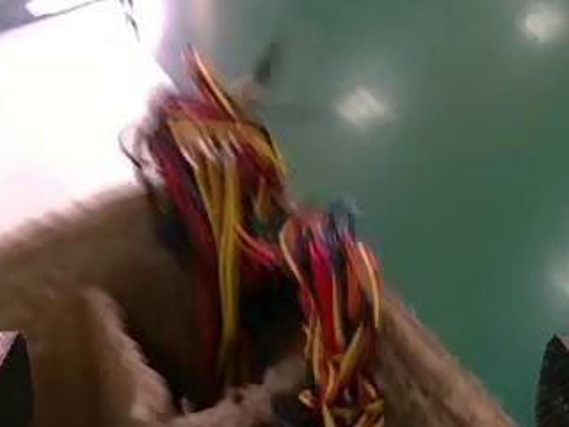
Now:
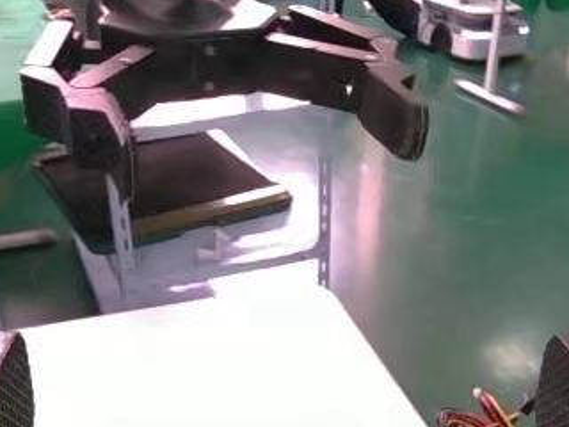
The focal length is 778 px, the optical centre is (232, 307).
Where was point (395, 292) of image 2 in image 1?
[216, 34]
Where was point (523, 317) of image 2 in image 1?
[358, 56]
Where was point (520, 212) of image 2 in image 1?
out of view
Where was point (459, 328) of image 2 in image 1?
[289, 67]
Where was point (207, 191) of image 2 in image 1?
out of view
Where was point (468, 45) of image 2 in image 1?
out of view
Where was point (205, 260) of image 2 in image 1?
out of view
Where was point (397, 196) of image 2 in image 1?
out of view
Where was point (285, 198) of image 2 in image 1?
out of view
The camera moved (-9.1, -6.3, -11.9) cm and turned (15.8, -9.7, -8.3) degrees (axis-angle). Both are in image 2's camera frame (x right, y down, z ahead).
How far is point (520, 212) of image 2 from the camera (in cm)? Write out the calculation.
In image 1: out of view, so can't triangulate
Estimated depth ~ 259.6 cm
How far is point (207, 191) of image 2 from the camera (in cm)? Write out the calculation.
In image 1: out of view, so can't triangulate
Estimated depth ~ 196.8 cm
